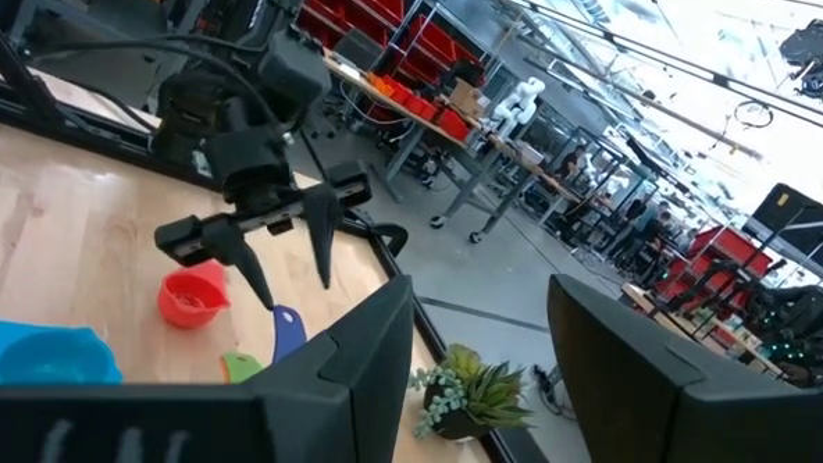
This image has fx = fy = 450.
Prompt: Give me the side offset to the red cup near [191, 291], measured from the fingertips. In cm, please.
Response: left: 25.7cm

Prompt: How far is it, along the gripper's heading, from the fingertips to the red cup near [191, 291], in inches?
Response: approximately 11.6in

